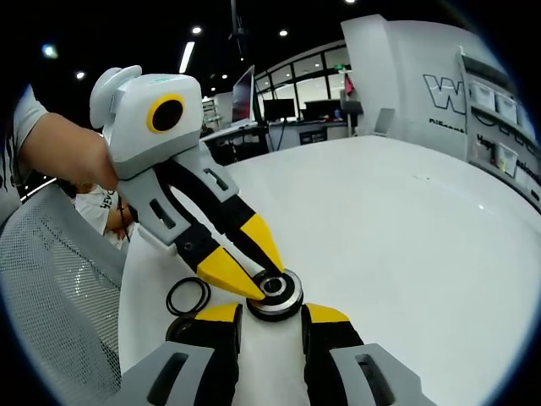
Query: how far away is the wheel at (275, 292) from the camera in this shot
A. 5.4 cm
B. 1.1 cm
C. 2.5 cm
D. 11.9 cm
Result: D
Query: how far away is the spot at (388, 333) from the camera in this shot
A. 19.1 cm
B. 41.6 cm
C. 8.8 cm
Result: C
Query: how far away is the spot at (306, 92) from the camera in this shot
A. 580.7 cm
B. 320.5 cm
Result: B
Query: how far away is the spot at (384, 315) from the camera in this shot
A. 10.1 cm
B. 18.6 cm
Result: A
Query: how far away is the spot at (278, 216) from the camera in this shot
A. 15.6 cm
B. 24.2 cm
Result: B
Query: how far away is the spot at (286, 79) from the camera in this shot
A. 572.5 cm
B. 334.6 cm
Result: B
